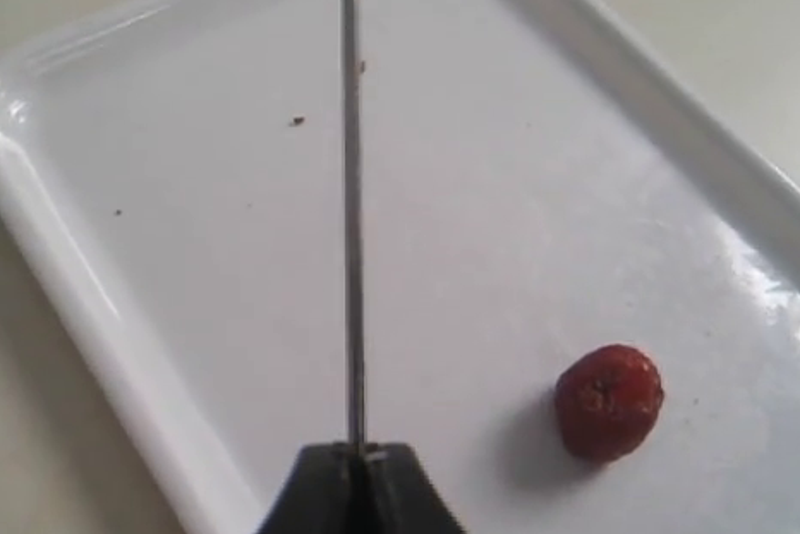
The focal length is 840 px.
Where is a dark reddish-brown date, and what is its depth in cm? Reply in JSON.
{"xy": [608, 400], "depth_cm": 19.7}
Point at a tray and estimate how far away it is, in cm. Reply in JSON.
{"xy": [562, 208], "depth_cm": 24.8}
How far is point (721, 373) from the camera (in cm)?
22.6
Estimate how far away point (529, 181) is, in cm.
25.2
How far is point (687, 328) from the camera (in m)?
0.232
